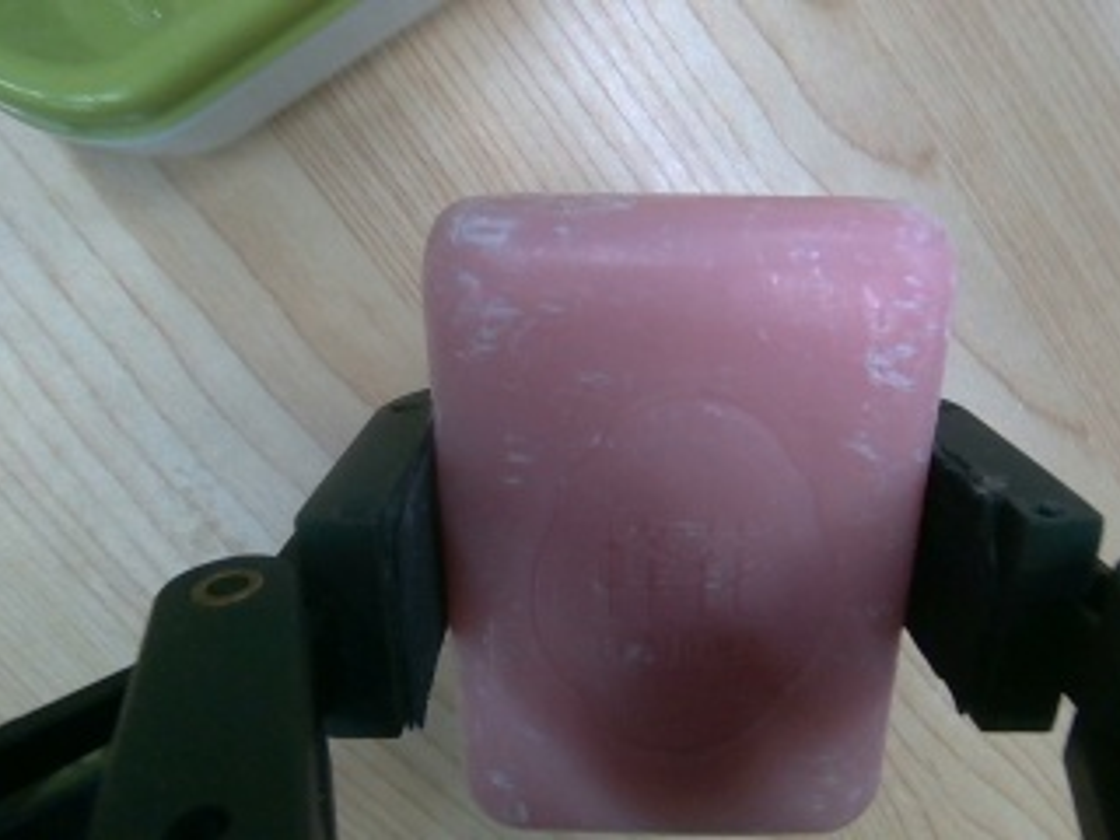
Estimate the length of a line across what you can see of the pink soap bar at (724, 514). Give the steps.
True size: about 4.9 cm
Edges: (442, 514), (918, 514)
Apparent size = 918 - 442 = 476 px
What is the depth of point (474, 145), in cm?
13.2
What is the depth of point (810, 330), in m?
0.069
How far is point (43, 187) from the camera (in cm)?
12.9
